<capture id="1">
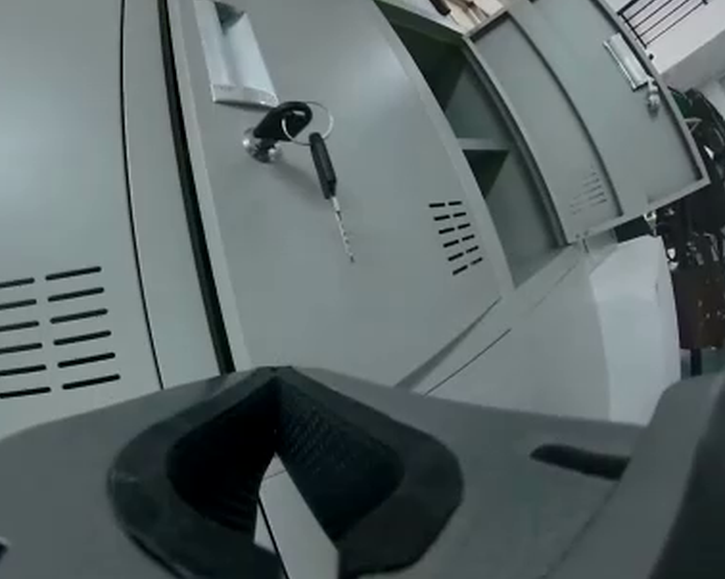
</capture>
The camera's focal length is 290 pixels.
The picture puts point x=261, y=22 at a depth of 17.1cm.
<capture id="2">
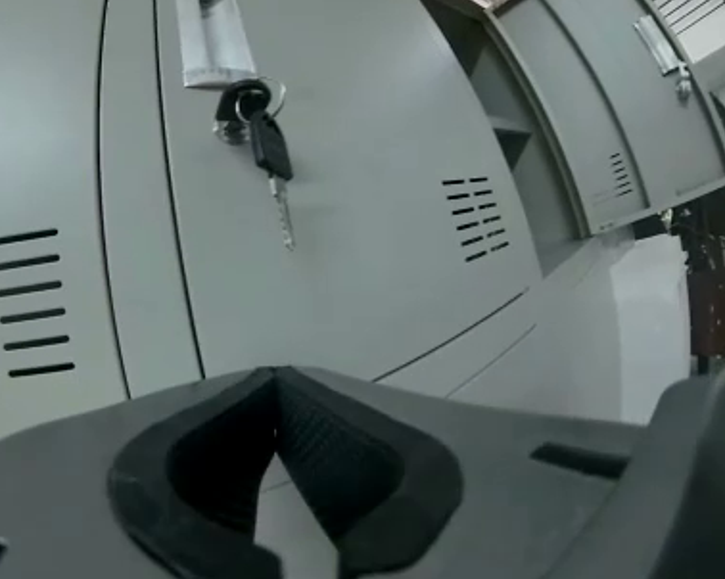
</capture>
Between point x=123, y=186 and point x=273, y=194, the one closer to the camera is point x=123, y=186.
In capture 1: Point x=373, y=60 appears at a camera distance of 24.9cm.
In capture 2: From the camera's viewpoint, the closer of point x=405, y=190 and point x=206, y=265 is point x=206, y=265.
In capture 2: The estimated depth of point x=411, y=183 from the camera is 18.0cm.
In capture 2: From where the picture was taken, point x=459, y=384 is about 18.9cm away.
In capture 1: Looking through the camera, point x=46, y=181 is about 8.4cm away.
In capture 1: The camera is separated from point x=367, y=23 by 26.3cm.
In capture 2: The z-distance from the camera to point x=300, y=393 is 9.7cm.
